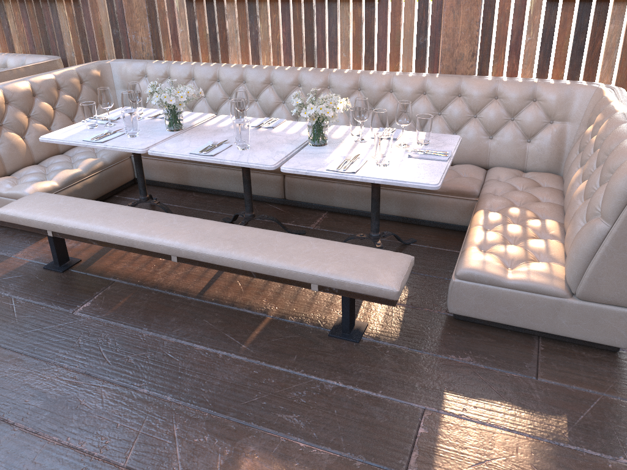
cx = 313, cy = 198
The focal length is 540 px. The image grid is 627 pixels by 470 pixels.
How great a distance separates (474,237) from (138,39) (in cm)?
349

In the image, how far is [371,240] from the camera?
3.38 metres

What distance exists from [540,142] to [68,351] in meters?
2.99

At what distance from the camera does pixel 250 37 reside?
14.3ft

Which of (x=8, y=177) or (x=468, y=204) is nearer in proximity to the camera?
(x=468, y=204)

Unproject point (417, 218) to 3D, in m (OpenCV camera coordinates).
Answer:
(0.68, 0.13, 3.51)

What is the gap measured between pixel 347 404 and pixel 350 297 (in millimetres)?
430

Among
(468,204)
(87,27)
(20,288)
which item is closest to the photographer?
(20,288)

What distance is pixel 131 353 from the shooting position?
246 cm

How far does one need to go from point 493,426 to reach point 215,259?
136 cm

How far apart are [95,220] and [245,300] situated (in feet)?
2.90

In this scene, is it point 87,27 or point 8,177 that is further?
point 87,27

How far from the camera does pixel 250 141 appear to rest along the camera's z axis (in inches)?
122

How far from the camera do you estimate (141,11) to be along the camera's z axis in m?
4.64

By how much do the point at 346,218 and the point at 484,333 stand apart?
1.39 m

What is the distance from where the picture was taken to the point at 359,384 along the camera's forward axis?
2247 millimetres

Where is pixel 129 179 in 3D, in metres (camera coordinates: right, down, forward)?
(-1.44, -0.15, 4.25)

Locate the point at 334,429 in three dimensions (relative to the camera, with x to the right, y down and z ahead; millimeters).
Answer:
(77, 868, 2030)

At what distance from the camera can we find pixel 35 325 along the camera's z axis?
2669 mm

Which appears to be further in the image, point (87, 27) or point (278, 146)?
point (87, 27)

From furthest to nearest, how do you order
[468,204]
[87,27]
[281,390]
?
[87,27], [468,204], [281,390]

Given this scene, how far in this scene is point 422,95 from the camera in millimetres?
3797

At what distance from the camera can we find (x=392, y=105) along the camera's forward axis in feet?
12.6
